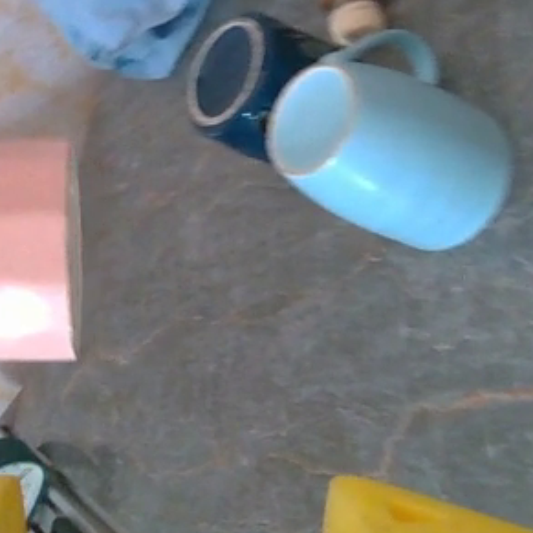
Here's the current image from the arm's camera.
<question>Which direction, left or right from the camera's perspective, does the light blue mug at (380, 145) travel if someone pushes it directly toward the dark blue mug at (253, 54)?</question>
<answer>left</answer>
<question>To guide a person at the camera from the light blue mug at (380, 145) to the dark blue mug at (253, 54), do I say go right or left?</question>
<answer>left</answer>
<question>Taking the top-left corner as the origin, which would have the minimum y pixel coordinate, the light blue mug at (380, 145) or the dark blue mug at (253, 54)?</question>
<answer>the dark blue mug</answer>
